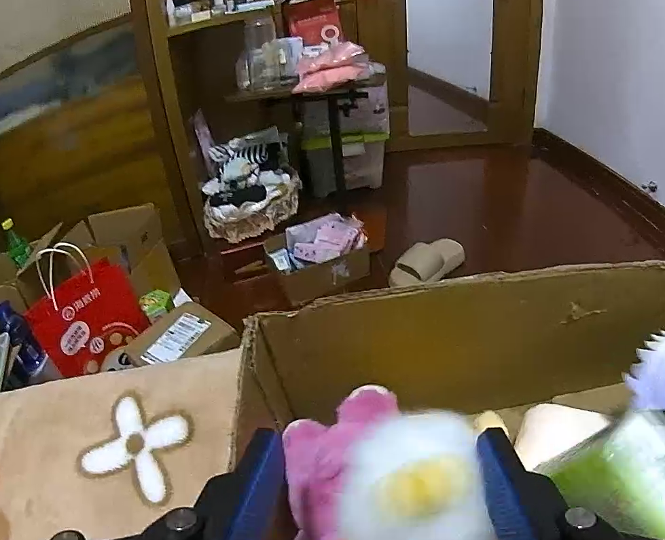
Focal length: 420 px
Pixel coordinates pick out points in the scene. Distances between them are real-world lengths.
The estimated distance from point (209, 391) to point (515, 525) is 0.258 m.
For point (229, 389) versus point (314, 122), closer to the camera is point (229, 389).
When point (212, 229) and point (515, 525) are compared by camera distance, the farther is point (212, 229).
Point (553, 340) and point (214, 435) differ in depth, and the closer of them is point (553, 340).
